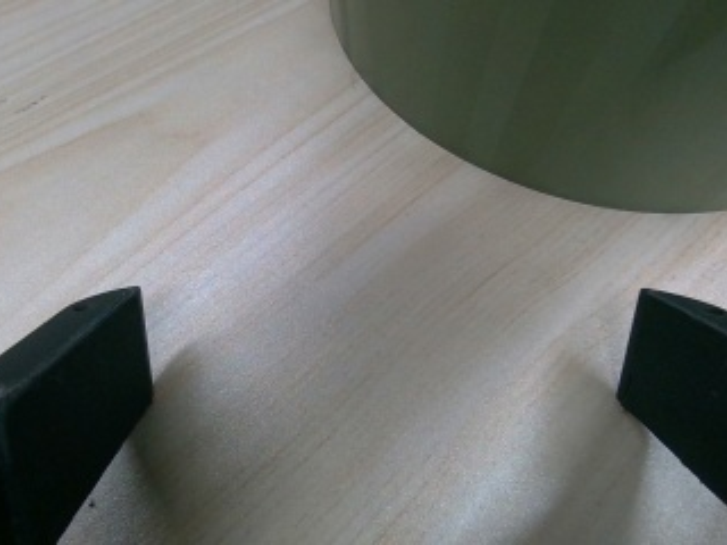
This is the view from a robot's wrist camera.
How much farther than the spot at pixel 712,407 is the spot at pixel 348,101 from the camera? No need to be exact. 6 cm.
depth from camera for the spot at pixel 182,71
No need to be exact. 14 cm.
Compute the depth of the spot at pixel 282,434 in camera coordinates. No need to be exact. 10 cm.
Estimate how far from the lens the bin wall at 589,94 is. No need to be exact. 10 cm.
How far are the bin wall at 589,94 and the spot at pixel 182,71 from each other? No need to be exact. 11 cm.
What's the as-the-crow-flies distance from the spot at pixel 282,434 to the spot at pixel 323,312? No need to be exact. 3 cm.
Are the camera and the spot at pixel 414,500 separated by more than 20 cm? Nope.
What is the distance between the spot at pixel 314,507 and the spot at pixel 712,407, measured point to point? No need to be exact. 7 cm.
